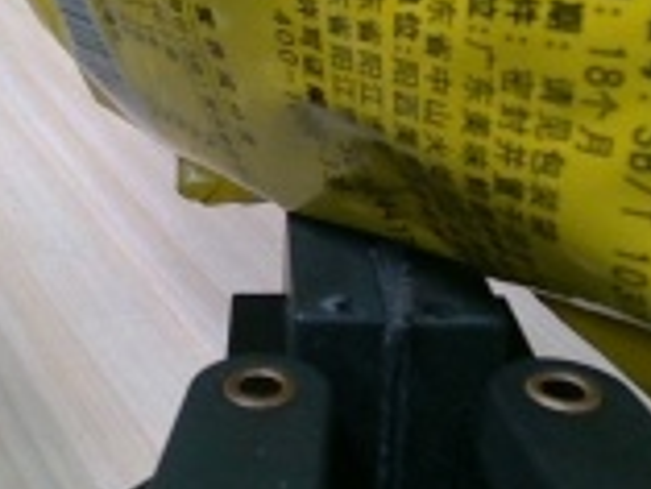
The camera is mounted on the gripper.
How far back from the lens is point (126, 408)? That's 20.9 centimetres.
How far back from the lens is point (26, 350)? That's 21.9 centimetres.
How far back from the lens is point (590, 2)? That's 6.5 centimetres.
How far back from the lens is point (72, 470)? That's 19.5 centimetres.
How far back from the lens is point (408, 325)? That's 7.8 centimetres.
